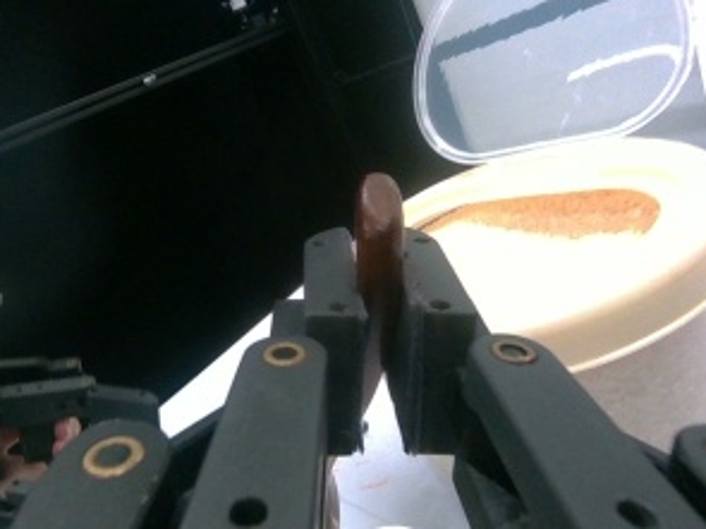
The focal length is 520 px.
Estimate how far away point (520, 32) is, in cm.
30.6
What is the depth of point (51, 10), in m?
1.104
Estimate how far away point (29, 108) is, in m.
1.065
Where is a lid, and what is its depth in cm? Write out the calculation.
Position in the image: (558, 49)
Endpoints: (420, 58), (690, 58)
Span in pixels = 690 - 420 = 270 px
Real span ~ 15.7 cm
Depth = focal length * real span / span in pixels = 520 * 15.7 / 270 = 30.2 cm
